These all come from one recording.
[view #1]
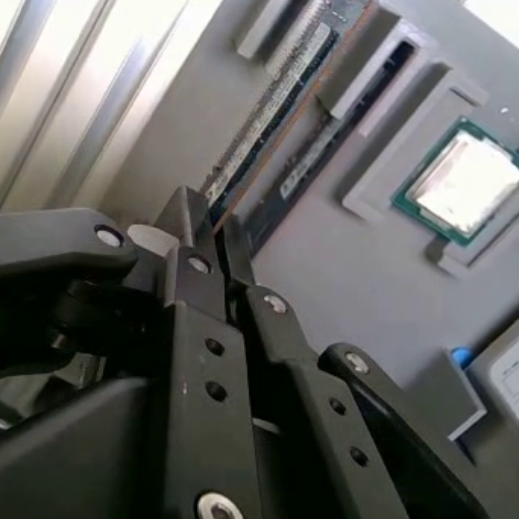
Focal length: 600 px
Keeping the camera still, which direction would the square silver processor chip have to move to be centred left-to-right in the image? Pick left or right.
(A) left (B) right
A
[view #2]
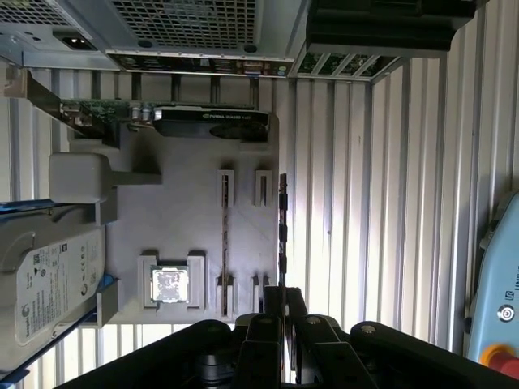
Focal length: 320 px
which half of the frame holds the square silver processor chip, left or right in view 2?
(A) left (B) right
A
